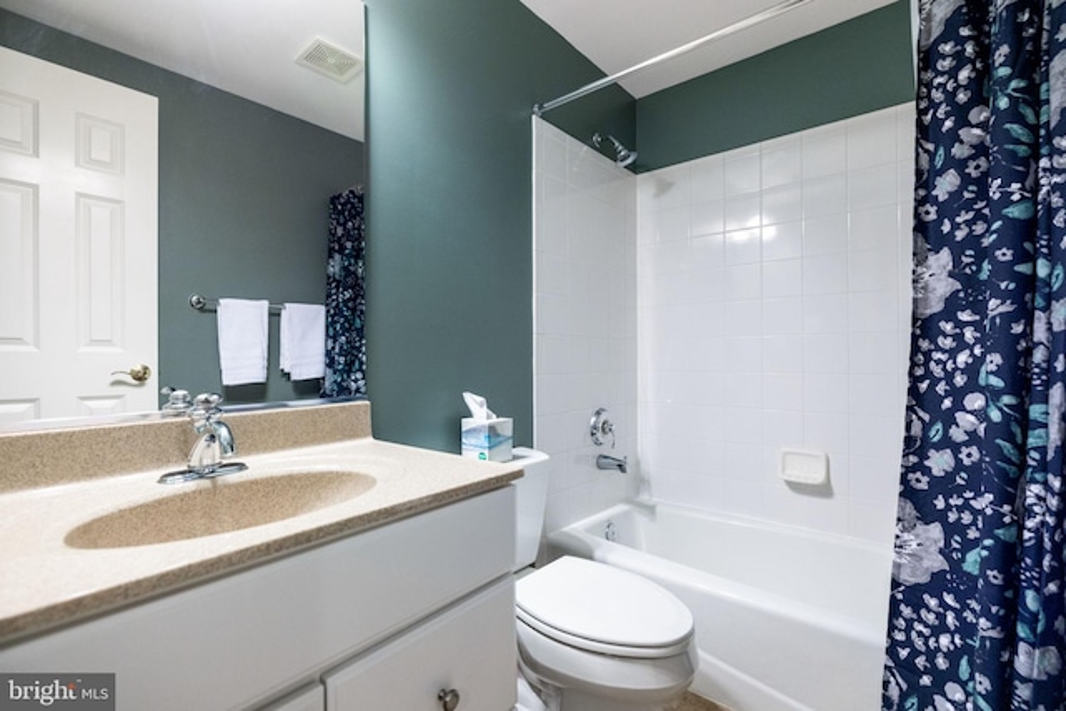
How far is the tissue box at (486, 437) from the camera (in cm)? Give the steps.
Opposite edges: (460, 440), (513, 440)
True size ~ 15.7 cm
Size in the image = 513 - 460 = 53 px
Focal length ~ 480 px
Distance = focal length * true size / size in the image = 480 * 15.7 / 53 = 142.2 cm
